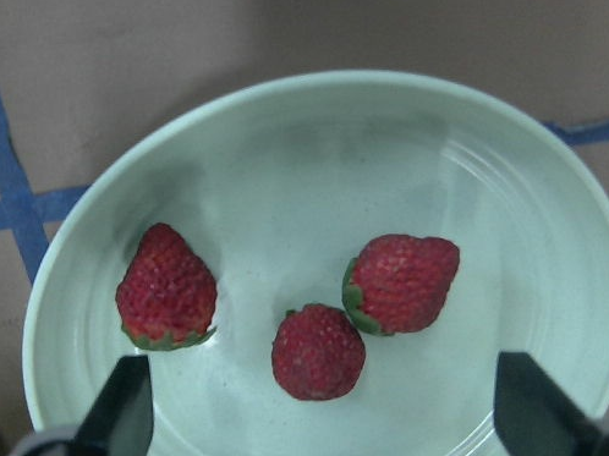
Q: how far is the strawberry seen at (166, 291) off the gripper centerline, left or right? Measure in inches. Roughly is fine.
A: Left by 2 in.
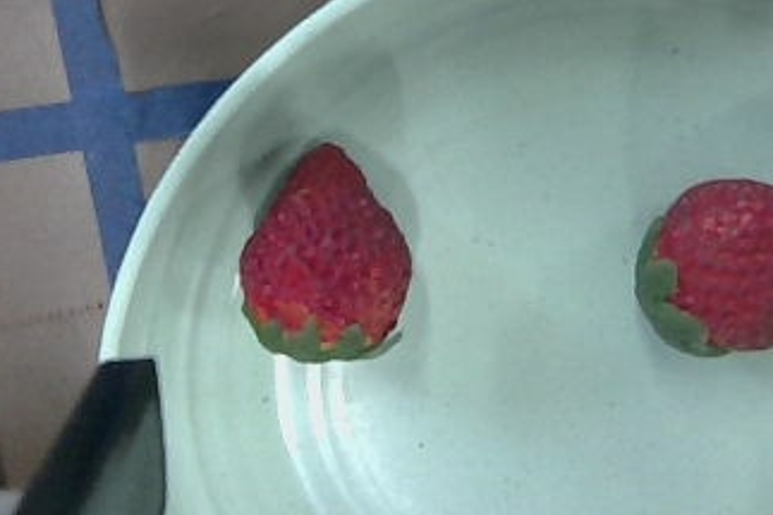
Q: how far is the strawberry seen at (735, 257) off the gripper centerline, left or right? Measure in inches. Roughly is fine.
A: Right by 2 in.
